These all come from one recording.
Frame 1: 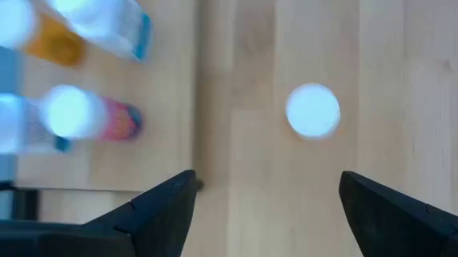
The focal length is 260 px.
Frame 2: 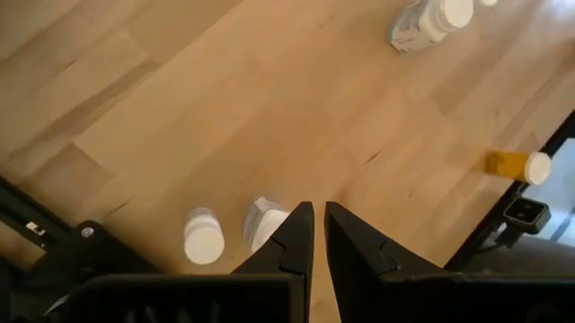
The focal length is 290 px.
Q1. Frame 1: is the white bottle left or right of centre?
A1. left

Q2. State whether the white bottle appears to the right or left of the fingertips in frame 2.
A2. right

